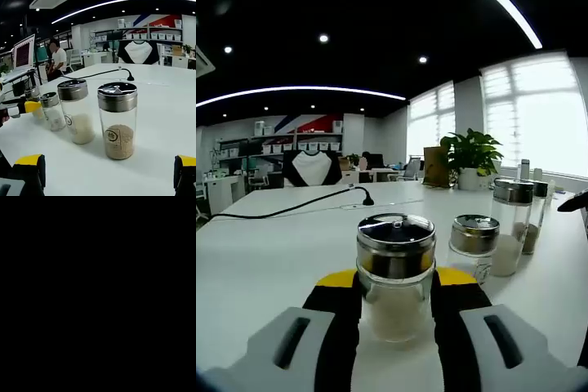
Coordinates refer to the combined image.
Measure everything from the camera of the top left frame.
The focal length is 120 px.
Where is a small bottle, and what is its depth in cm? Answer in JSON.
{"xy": [50, 112], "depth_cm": 24.8}
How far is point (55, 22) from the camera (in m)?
4.061
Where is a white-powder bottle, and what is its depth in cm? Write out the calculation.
Pixel: (75, 112)
Edges: (64, 114), (88, 109)
Size in the image = √((88 - 64)² + (114 - 109)²) = 25 px
True size ≈ 4.4 cm
Distance from the camera = focal length × true size / size in the image = 120 × 4.4 / 25 = 21.1 cm
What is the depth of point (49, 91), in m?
0.550
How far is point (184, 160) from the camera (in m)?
0.083
